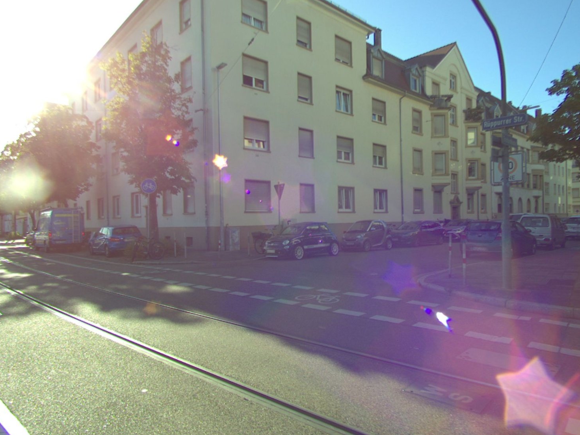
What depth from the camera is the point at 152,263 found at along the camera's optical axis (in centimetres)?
1548

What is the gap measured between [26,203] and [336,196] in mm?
30746

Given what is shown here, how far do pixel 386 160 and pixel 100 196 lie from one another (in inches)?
900

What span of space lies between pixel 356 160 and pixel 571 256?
14593mm

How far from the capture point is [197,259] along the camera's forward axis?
16.5 meters

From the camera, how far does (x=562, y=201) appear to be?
6228cm

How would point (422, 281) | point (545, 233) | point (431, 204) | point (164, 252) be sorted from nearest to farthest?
point (422, 281) < point (164, 252) < point (545, 233) < point (431, 204)

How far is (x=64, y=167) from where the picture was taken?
2709 centimetres

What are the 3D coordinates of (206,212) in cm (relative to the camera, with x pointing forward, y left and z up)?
(1924, 407, 26)

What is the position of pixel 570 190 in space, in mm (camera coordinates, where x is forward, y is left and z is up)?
(66378, -47692, 4544)

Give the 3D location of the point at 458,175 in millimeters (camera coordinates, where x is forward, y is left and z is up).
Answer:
(37057, -15984, 3890)

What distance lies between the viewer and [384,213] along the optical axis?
1120 inches

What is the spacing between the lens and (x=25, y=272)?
14075 millimetres

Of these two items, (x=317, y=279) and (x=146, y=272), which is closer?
(x=317, y=279)

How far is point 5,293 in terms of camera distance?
9.16 metres

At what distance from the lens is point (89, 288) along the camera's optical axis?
382 inches

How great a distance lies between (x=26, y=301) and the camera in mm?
8131

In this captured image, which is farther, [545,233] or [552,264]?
[545,233]

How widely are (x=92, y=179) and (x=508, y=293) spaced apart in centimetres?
3404

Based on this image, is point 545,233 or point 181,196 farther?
point 181,196

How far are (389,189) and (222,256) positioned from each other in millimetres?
15881

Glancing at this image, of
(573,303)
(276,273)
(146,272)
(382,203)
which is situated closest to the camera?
(573,303)

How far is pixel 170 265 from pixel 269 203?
24.8 feet
